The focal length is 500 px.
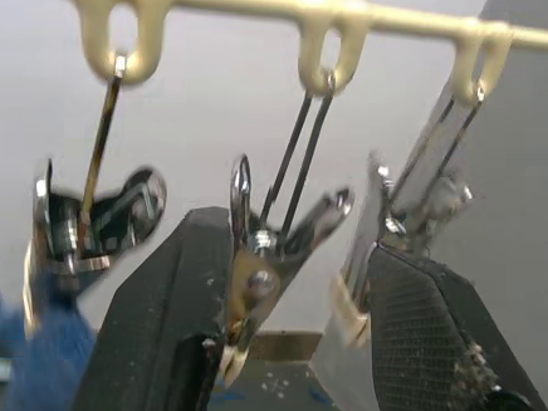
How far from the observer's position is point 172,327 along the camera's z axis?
0.207 feet

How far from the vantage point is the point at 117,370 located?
0.058 metres

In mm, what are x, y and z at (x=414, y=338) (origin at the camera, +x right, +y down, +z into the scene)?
(23, 22, 79)

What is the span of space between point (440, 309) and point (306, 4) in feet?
0.304

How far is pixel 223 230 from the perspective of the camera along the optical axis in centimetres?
8.6

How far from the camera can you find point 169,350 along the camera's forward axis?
0.061 meters

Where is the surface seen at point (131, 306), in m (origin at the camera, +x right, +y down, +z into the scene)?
(-0.019, 0.014, 0.066)

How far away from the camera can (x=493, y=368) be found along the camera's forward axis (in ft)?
0.212

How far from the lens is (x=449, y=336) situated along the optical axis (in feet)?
0.235

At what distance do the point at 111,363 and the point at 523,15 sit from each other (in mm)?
972

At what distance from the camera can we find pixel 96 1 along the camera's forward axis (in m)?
0.118

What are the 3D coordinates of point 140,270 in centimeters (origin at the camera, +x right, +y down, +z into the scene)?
(-2.0, 1.0, 7.4)

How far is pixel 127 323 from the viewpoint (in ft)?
0.209

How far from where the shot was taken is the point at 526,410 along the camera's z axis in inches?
2.40

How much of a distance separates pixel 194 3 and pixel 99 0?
0.077 ft
